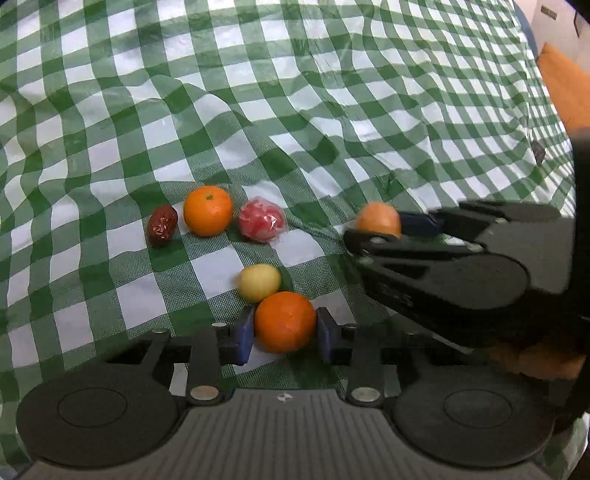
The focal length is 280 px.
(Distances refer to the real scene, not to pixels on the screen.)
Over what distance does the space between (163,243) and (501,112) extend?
0.574 m

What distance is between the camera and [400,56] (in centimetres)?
31.7

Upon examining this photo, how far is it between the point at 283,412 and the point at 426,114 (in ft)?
1.199

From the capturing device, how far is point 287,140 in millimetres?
252

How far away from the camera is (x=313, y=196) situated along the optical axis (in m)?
0.216

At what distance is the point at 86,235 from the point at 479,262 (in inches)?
10.43

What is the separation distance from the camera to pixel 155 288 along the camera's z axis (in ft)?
0.554

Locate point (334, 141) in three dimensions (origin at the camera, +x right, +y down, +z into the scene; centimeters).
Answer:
(4.6, -10.1, 24.9)

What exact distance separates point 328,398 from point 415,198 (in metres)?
0.212

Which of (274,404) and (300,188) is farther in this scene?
(300,188)

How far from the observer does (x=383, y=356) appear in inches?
3.51

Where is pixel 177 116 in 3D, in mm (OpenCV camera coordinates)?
(-110, -132, 240)

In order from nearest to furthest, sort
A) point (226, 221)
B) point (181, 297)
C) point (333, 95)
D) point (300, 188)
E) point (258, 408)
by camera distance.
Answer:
point (258, 408) < point (181, 297) < point (226, 221) < point (300, 188) < point (333, 95)

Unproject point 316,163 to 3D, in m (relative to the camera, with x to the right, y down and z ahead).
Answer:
(0.027, -0.075, 0.239)

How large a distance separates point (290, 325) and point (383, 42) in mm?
416

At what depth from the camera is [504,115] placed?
34.7cm

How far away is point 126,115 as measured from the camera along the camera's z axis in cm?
22.2

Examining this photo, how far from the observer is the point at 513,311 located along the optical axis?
6.6cm

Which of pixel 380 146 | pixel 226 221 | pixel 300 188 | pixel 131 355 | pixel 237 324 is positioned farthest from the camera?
pixel 380 146

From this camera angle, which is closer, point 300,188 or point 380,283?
point 380,283

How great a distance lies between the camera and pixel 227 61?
264 mm

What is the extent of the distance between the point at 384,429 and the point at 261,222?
153mm

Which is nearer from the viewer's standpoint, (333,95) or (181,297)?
(181,297)
